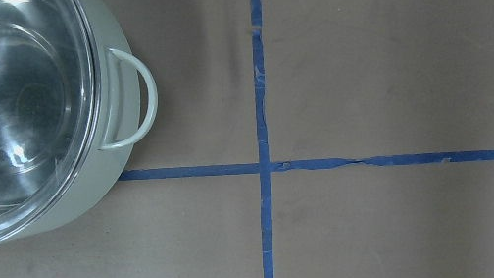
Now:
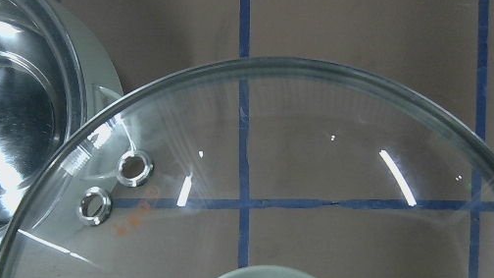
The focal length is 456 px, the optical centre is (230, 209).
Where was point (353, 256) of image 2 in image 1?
[380, 215]
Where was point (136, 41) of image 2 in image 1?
[142, 3]
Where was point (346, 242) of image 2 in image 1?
[372, 201]
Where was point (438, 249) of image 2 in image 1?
[468, 202]
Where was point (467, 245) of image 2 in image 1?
out of view
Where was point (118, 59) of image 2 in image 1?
[124, 23]
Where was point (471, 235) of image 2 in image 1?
out of view
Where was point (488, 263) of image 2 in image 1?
out of view
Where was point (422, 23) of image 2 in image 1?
out of view
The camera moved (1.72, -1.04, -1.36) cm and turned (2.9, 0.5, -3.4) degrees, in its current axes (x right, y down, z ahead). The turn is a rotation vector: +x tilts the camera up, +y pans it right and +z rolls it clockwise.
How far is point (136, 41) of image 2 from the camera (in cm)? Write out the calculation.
In image 1: (142, 3)
Lens distortion: small
Without the rotation = (142, 3) rotated by (-2.9, -0.5, 3.4) degrees = (151, 25)
Shift in y = 25 - 41 = -16 px
Pixels from centre = 25 - 209 = -184 px
Depth = (focal length * move down - pixels from centre * move ahead) / shift = (456 * (-1.04) - (-184) * (-1.36)) / (-16) = (-474.24 - 250.24) / (-16) = -724.48 / (-16) = 45.3 cm
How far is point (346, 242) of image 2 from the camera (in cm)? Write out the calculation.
In image 1: (372, 201)
Lens distortion: small
Without the rotation = (372, 201) rotated by (-2.9, -0.5, 3.4) degrees = (367, 232)
Shift in x = 367 - 346 = 21 px
Pixels from centre = 367 - 230 = 137 px
Depth = (focal length * move right - pixels from centre * move ahead) / shift = (456 * 1.72 - 137 * (-1.36)) / 21 = (784.32 - (-186.32)) / 21 = 970.64 / 21 = 46.2 cm
